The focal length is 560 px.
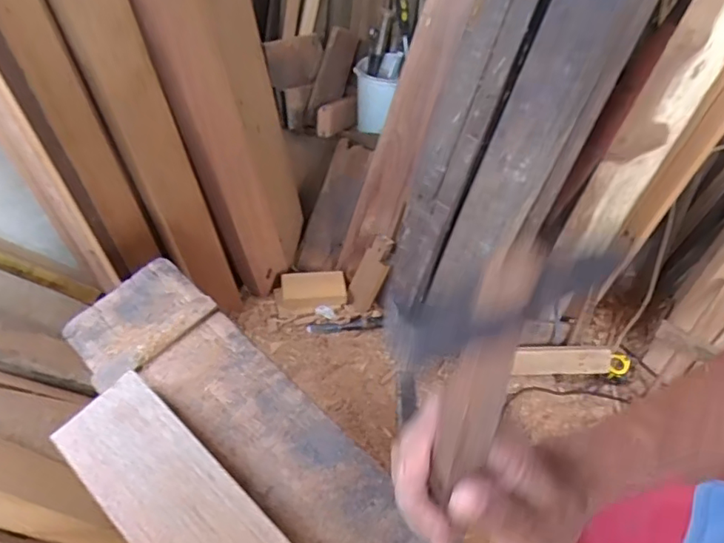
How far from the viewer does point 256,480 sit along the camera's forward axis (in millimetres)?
683

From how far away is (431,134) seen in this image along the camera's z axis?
1.140 metres

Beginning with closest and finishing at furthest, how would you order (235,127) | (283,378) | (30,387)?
(283,378) → (30,387) → (235,127)

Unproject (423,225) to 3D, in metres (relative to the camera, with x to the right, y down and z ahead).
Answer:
(0.140, -0.104, 1.258)

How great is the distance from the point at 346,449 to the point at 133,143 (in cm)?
68.0

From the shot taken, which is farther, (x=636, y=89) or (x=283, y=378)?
(x=636, y=89)

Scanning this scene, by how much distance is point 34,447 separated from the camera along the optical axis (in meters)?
0.880

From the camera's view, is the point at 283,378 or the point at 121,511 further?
the point at 283,378

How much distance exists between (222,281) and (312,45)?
631mm

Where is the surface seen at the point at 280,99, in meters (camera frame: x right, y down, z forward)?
(-0.217, -0.456, 1.477)

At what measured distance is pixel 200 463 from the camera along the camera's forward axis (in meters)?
0.646

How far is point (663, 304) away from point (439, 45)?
0.925 meters

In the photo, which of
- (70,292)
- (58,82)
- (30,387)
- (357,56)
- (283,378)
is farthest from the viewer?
(357,56)

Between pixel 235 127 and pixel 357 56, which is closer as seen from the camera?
pixel 235 127

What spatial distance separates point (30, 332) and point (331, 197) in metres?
0.737

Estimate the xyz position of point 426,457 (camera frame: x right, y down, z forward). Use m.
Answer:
(0.034, 0.099, 0.298)

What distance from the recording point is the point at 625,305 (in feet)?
4.976

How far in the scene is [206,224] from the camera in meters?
1.192

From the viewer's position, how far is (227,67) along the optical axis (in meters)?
1.089

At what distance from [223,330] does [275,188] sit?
2.004 ft

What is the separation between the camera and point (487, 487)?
27.8cm

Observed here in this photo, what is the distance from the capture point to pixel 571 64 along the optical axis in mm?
954

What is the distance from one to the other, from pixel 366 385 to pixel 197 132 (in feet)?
2.261
